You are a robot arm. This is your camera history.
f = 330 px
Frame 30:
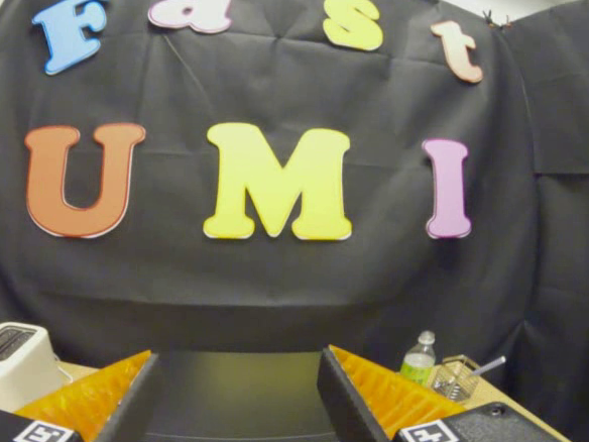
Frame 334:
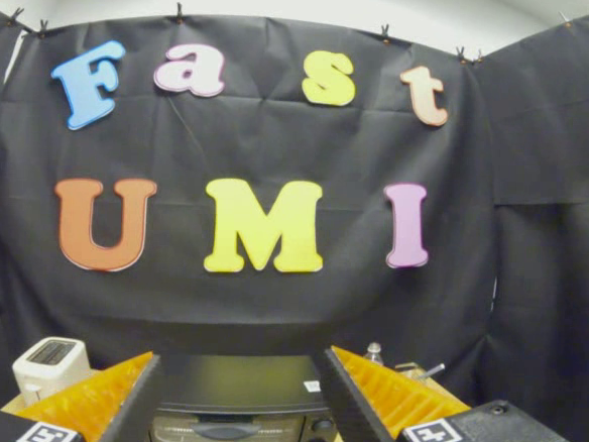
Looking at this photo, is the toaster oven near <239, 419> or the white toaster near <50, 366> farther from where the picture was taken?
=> white toaster
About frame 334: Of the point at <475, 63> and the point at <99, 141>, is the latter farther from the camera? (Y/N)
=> N
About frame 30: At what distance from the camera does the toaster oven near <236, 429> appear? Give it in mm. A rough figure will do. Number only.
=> 265
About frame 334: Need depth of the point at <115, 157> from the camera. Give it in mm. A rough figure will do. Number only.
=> 853
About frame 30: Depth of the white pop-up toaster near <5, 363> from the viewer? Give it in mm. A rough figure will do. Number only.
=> 293
